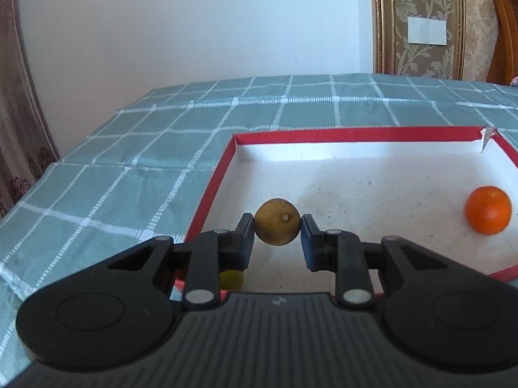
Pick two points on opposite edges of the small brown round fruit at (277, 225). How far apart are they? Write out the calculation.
True span ≈ 2.5 cm
Edges: (277, 198), (277, 246)
Span in pixels = 246 − 198 = 48 px
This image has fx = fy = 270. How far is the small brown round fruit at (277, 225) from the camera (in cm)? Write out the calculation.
Depth = focal length × true span / span in pixels = 270 × 2.5 / 48 = 14.1 cm
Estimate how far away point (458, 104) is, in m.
0.402
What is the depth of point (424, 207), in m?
0.209
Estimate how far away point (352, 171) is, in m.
0.262
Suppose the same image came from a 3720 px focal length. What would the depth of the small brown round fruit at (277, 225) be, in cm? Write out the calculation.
Depth = focal length × true span / span in pixels = 3720 × 2.5 / 48 = 193.8 cm
